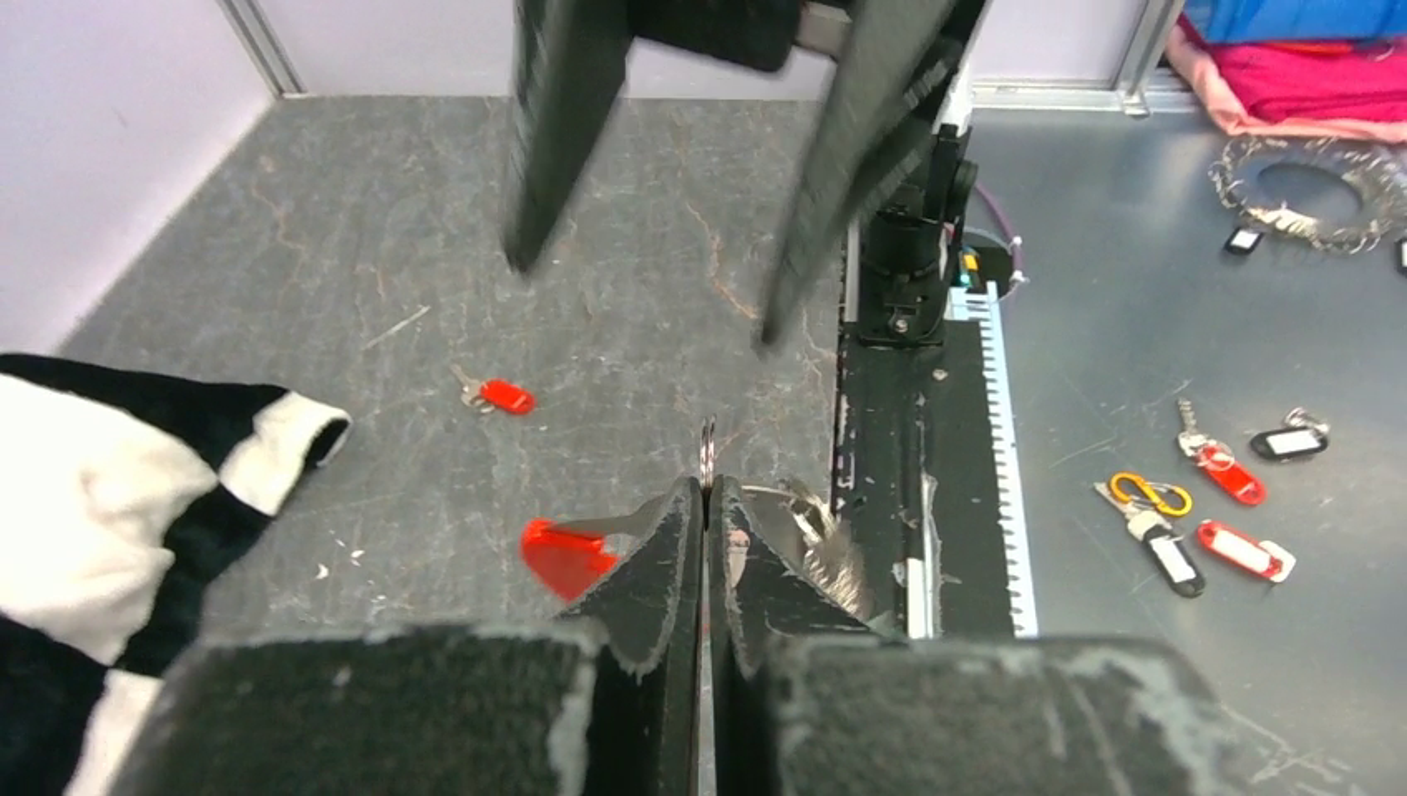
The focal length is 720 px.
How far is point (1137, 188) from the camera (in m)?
0.686
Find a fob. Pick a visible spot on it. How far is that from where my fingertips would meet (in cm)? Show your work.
Where the fingertips would meet: pixel (705, 490), depth: about 14.9 cm
Fob: pixel (1286, 443), depth: about 50.3 cm
Ahead = object depth - fingertip depth = 50.3 - 14.9 = 35.4 cm
Right of the fingertips: about 40.7 cm
Down from the fingertips: about 1.2 cm
Total distance = sqrt(ahead^2 + right^2 + down^2) = sqrt(35.4^2 + 40.7^2 + 1.2^2) = 54.0 cm
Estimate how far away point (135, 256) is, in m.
0.721
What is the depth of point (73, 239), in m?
0.686
